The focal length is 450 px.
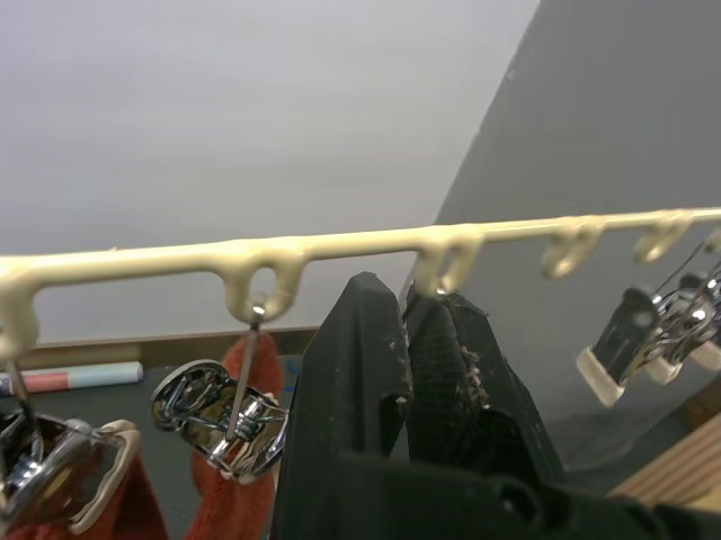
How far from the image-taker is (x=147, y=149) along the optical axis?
50.8 cm

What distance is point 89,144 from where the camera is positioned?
48.5 cm

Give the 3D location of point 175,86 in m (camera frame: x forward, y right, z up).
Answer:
(0.472, -0.201, 0.199)

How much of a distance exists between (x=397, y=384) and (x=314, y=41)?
502 mm

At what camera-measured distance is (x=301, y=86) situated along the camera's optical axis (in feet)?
1.685

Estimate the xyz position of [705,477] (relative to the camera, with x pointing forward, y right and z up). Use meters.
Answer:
(0.401, 0.312, -0.187)

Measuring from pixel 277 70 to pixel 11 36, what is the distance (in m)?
0.245

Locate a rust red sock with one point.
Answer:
(266, 362)

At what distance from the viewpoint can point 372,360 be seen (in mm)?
66

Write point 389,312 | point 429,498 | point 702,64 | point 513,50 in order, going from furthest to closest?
point 513,50, point 702,64, point 389,312, point 429,498

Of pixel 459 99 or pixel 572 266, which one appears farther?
pixel 459 99

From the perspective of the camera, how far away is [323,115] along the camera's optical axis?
550 mm

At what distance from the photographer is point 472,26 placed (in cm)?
54.0

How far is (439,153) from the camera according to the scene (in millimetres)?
660

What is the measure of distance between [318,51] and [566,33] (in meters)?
0.295

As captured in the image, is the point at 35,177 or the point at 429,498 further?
the point at 35,177

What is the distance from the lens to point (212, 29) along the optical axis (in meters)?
0.444

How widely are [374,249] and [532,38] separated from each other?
0.596 m
